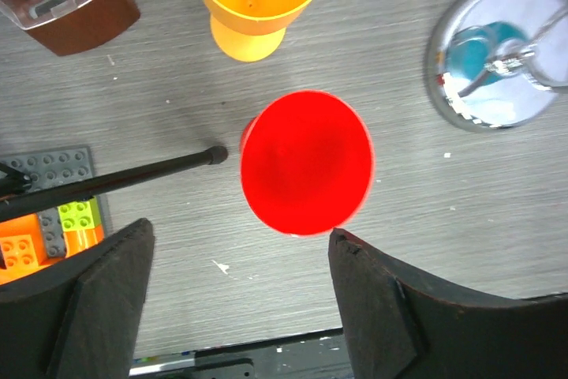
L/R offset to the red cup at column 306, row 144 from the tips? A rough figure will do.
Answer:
Right 5 centimetres.
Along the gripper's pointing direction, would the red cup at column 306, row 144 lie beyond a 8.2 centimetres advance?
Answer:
Yep.
